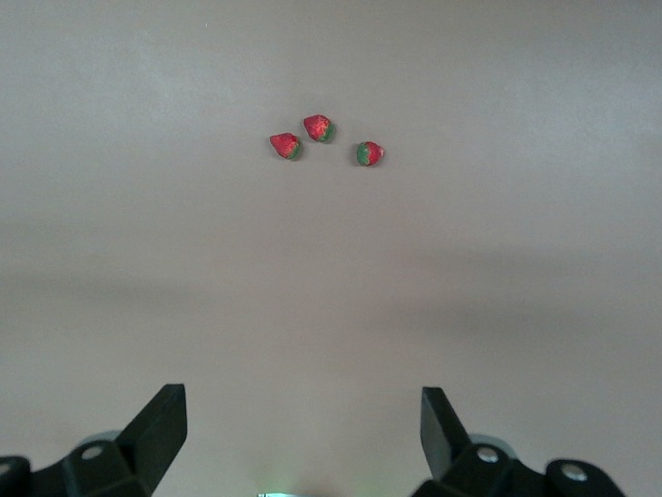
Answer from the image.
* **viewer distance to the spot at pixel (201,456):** 657 mm
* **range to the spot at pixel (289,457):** 656 mm
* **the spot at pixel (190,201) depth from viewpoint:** 555 mm
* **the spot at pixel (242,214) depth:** 559 mm
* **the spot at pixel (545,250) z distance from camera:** 565 mm
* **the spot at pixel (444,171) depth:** 541 mm
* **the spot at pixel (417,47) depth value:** 504 mm
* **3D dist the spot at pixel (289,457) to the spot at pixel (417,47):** 643 mm
